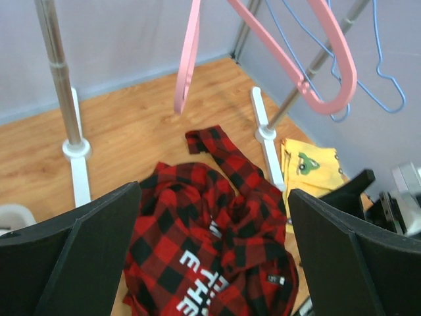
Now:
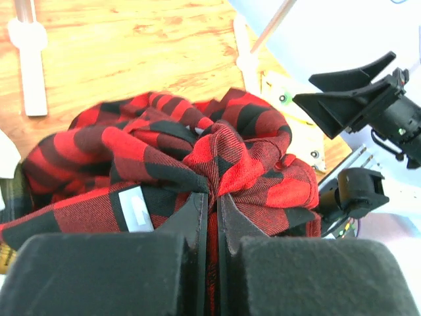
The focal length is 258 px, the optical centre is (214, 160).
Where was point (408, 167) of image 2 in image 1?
out of view
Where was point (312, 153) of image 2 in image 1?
hidden
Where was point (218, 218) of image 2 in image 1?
on the gripper
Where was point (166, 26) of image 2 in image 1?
[189, 111]
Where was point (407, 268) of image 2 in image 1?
out of view
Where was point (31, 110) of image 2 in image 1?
hidden
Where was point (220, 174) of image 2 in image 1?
moved
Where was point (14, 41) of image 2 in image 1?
[66, 158]
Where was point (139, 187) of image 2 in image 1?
out of view
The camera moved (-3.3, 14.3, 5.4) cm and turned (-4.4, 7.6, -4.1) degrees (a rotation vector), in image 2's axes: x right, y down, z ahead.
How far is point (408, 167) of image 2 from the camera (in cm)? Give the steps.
Same point in image 1: out of view, so can't triangulate
Depth ≈ 38.8 cm
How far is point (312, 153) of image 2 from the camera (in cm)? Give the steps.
Same point in image 1: hidden, so can't triangulate
Depth ≈ 65.0 cm
